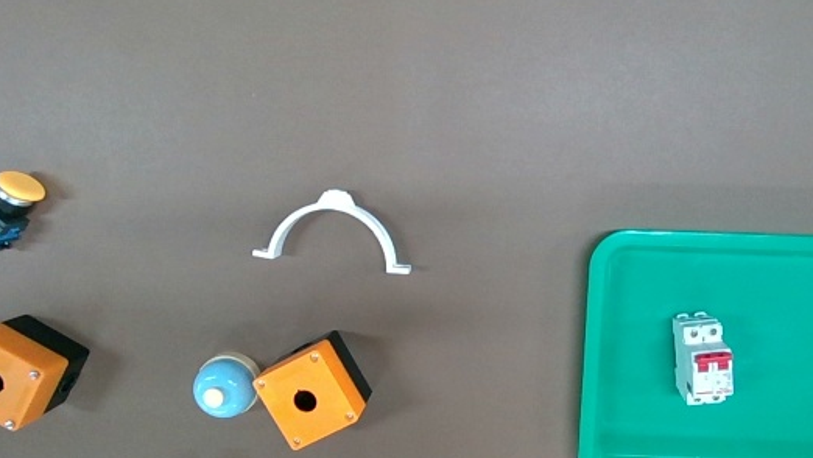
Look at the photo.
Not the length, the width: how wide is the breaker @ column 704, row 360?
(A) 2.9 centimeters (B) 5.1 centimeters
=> (B)
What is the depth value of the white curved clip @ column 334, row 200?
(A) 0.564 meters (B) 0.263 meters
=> (A)
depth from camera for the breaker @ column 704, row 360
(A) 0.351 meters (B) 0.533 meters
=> (B)
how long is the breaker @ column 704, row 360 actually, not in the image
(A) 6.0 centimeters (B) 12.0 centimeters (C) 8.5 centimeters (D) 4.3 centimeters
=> (C)
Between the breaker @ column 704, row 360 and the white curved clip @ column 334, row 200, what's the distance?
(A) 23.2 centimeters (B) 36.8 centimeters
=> (B)
